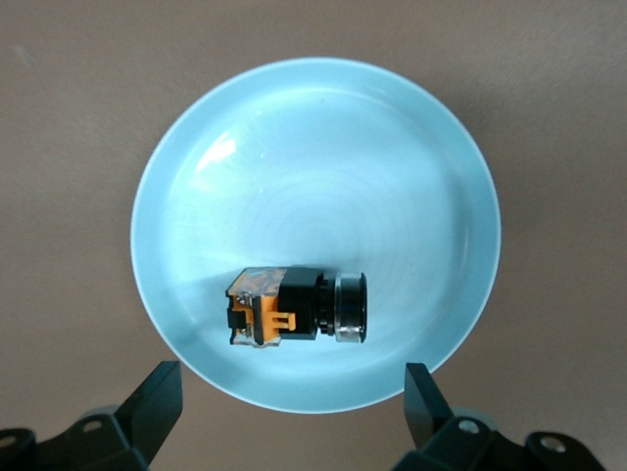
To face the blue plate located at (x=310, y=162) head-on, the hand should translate 1 centimetre to the right and 10 centimetres up.
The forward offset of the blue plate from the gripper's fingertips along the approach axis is 3 centimetres.
